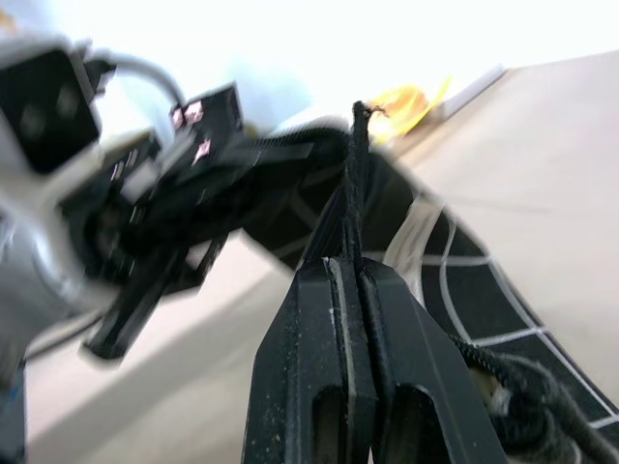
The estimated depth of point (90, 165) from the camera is 14.9 cm.
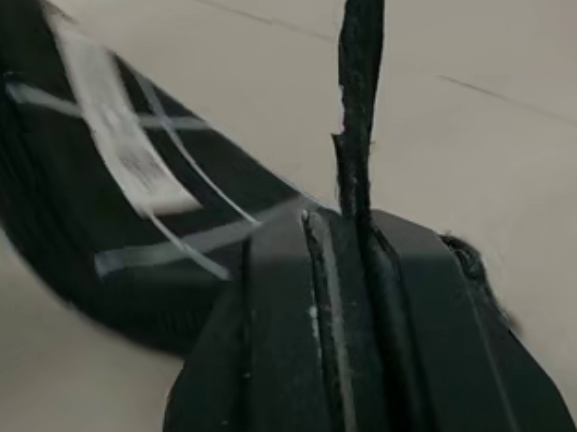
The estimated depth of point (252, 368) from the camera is 6.3 cm.
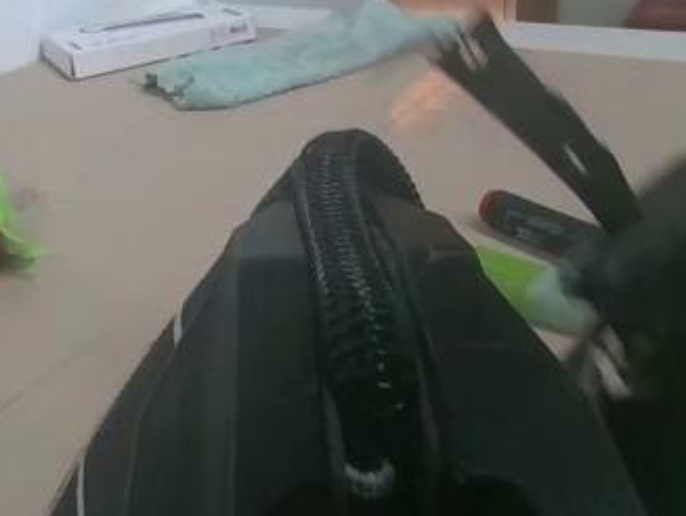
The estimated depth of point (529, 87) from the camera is 13.1 cm.
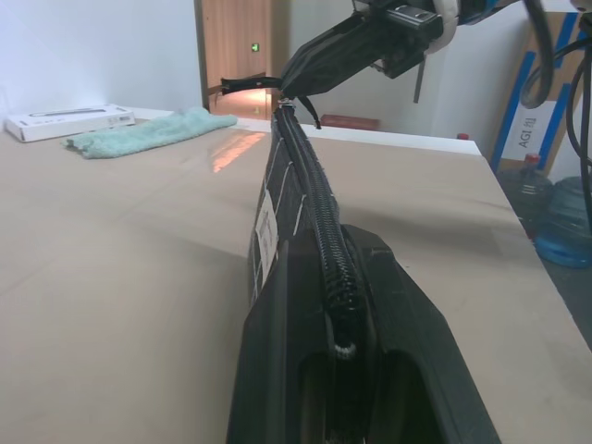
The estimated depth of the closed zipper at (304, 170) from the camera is 12.2 cm.
